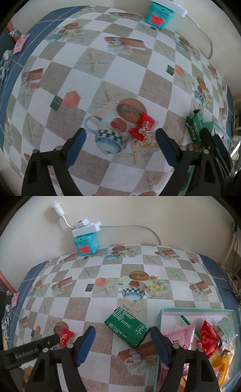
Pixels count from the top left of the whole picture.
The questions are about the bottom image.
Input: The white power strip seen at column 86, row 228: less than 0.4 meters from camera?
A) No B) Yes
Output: B
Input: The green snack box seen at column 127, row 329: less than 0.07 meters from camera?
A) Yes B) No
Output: B
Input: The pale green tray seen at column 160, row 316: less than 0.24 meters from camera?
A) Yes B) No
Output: A
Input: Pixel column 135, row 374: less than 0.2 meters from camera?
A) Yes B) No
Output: A
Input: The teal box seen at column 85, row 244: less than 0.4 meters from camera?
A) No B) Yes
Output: B
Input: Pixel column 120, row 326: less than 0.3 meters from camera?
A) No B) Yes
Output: B
